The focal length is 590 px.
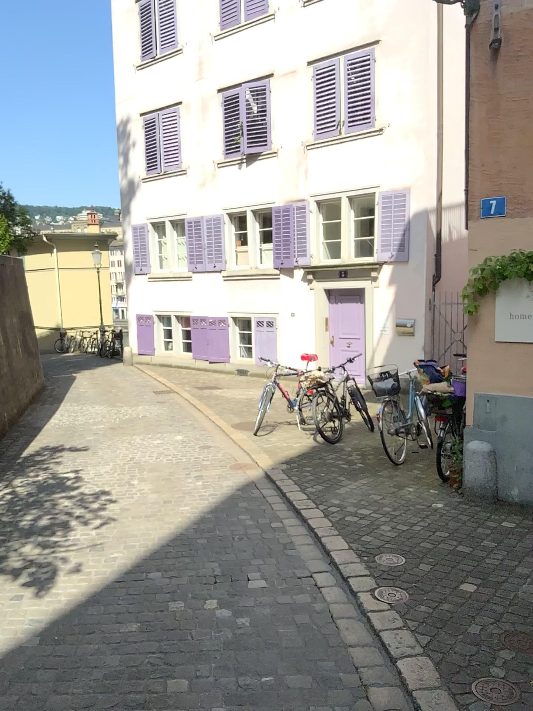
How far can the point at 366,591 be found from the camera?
336 cm

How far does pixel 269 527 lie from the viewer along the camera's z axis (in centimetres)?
443

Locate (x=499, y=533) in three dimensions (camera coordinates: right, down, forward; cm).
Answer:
(164, 127, 420)

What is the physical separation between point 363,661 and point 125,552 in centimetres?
187

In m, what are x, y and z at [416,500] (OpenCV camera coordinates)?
(1.24, 1.22, 4.95)

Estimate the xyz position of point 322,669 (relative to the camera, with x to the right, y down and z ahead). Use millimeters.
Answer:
(245, 1419, 2670)

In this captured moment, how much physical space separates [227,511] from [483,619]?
230 cm

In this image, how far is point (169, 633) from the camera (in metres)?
2.96

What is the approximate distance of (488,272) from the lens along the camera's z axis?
15.6ft

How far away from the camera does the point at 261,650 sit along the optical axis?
2818 millimetres

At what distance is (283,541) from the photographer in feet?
13.6

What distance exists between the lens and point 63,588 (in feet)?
11.2

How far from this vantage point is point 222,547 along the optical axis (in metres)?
4.07

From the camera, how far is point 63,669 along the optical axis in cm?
264
